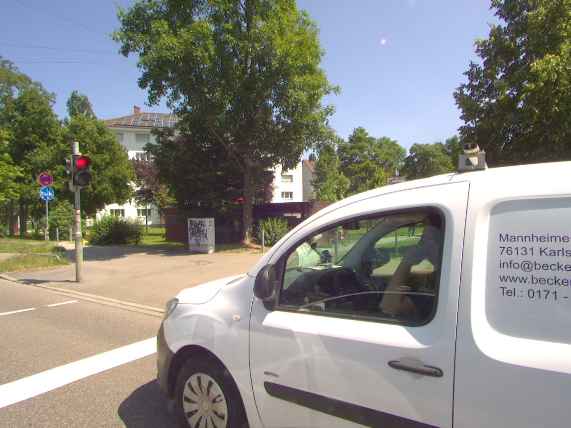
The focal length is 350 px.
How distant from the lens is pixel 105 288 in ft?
25.7

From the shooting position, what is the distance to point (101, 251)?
15143 mm

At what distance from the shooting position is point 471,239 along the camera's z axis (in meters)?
1.53

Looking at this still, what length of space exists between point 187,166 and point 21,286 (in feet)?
31.9

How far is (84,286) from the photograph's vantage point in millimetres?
8146

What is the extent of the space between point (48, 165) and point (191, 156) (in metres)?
23.3

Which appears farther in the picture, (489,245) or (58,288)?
(58,288)

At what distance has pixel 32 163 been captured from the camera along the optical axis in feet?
109

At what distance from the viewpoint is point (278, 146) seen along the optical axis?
1583 cm

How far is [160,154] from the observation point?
16.3 meters

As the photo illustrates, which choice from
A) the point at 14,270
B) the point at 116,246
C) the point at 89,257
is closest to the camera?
the point at 14,270

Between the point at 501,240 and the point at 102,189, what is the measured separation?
31.4m

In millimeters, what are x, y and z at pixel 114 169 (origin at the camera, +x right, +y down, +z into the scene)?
(-14477, -3605, 29798)

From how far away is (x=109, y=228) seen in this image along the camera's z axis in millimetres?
19678

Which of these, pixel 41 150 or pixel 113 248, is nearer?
pixel 113 248

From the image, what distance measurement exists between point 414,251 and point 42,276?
10.7 meters

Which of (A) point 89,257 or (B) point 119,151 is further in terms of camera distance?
(B) point 119,151

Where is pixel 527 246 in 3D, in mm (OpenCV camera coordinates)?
(995, 130, 1429)

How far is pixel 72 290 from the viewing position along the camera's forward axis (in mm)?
7785

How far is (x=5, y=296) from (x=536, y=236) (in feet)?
29.4

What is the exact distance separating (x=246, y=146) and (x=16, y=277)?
9690 millimetres

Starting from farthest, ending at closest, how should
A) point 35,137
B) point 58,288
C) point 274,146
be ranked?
point 35,137
point 274,146
point 58,288

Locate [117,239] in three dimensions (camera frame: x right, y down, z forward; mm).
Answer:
(-9498, 1383, 19840)
